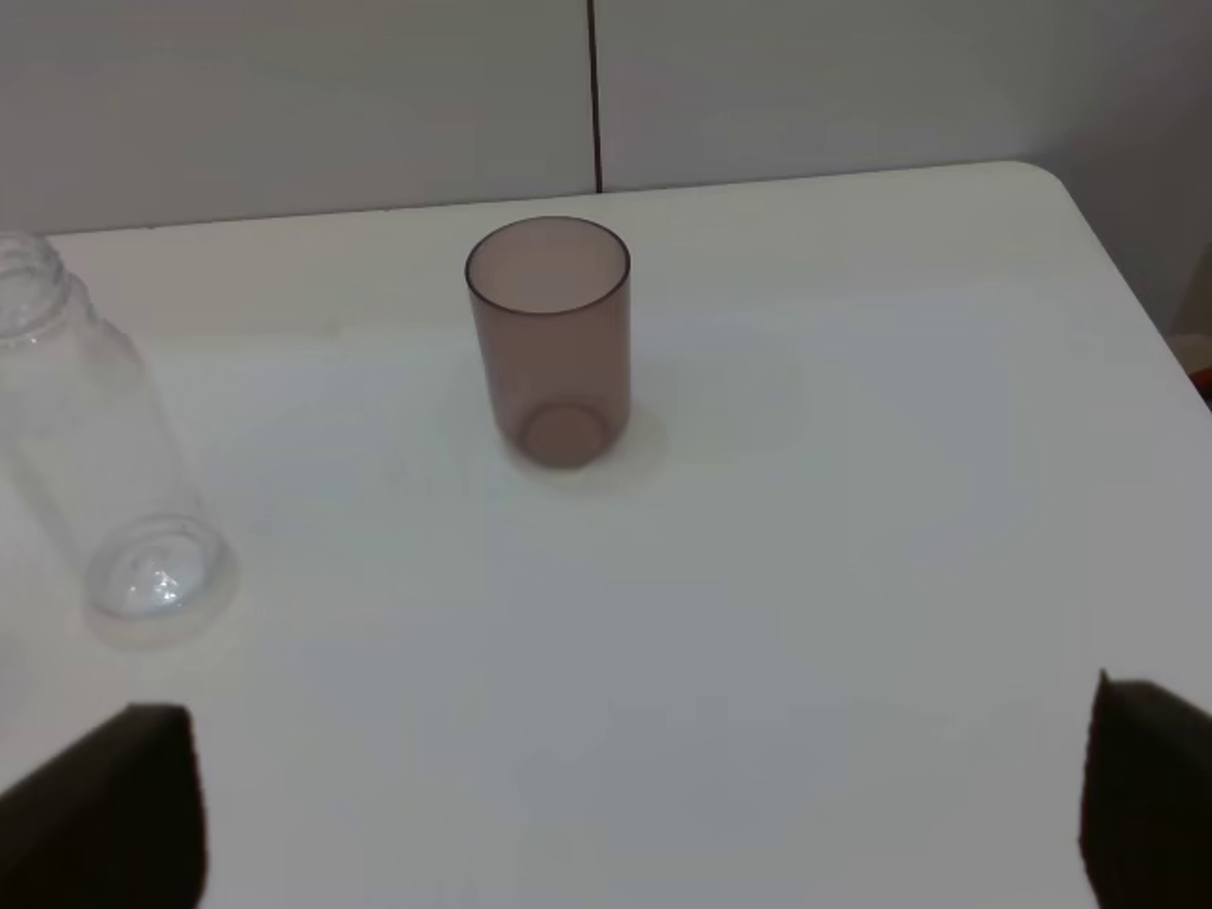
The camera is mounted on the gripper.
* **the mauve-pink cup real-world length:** 112 millimetres
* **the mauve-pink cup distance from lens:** 458 millimetres
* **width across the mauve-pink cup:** 63 millimetres
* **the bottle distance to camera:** 409 millimetres
